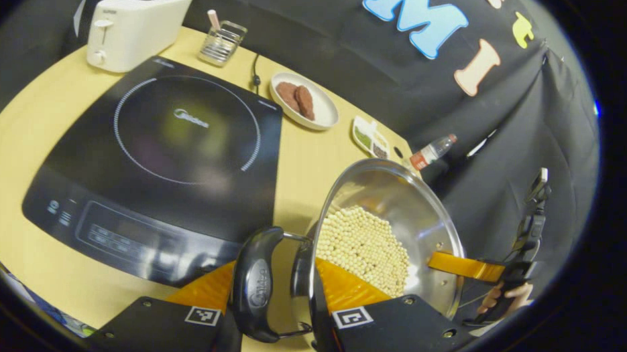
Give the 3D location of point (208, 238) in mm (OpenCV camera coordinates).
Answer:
(-106, 77, 195)

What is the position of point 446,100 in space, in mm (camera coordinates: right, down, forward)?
(622, -363, 783)

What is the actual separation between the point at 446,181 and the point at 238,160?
1.14 m

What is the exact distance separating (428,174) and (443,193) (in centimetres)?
23.2

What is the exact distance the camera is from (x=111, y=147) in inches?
6.27

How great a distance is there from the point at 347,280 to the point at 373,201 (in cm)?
17.1

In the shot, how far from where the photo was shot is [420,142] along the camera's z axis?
1014 mm

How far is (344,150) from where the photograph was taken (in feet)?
1.76

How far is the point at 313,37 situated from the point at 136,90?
0.56 metres

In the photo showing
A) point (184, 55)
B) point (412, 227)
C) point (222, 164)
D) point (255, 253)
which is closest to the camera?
point (255, 253)

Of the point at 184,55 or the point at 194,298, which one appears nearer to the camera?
the point at 194,298

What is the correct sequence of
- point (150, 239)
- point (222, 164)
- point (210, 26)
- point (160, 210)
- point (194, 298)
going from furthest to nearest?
point (210, 26) → point (222, 164) → point (160, 210) → point (150, 239) → point (194, 298)

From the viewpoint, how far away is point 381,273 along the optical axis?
9.09 inches

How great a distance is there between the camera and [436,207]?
0.28 m

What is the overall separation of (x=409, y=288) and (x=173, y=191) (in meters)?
0.34

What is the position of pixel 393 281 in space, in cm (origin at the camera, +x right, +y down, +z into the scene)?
(11.0, 15.7, 23.6)

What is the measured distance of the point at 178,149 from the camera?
0.22m

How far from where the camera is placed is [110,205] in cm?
13.6

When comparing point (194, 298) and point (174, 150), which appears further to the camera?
point (174, 150)

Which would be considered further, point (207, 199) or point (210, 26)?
point (210, 26)

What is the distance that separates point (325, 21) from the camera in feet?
1.63

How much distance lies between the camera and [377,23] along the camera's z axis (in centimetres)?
50.5

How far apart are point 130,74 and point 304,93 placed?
422 mm
